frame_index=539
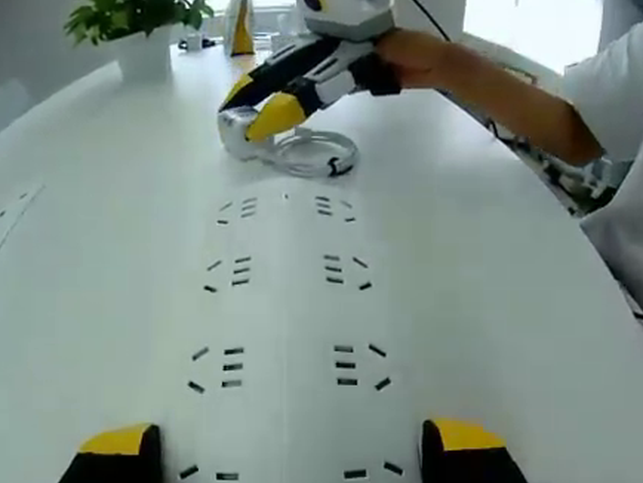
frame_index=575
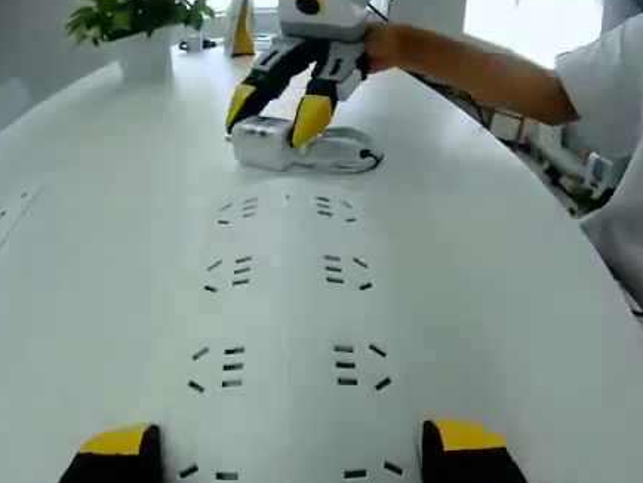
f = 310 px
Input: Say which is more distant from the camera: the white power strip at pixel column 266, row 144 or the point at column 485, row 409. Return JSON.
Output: {"estimate": "white power strip at pixel column 266, row 144"}
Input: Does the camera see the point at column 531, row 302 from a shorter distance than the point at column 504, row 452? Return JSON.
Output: {"estimate": false}
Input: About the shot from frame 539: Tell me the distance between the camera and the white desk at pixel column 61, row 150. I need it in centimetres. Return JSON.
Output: {"estimate_cm": 31.3}
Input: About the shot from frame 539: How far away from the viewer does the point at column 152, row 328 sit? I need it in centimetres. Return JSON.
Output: {"estimate_cm": 13.9}
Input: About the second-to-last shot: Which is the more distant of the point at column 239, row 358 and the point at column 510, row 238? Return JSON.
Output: {"estimate": "point at column 510, row 238"}
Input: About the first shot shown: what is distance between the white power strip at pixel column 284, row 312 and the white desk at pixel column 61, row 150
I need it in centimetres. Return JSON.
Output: {"estimate_cm": 42.8}
